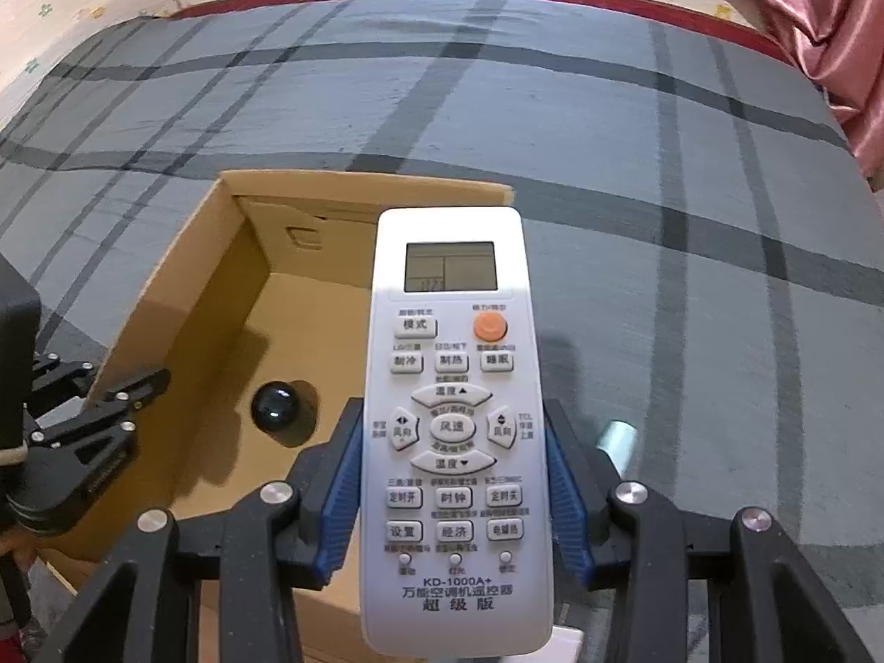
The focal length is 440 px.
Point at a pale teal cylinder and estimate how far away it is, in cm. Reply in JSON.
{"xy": [619, 437], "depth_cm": 25.8}
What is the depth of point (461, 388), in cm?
10.9
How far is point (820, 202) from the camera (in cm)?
38.6
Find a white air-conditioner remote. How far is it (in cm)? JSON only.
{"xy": [449, 302], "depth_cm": 12.3}
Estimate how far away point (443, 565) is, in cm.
9.0
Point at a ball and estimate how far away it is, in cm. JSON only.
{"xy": [275, 406], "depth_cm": 25.6}
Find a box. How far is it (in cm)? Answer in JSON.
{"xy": [208, 302], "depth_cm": 28.2}
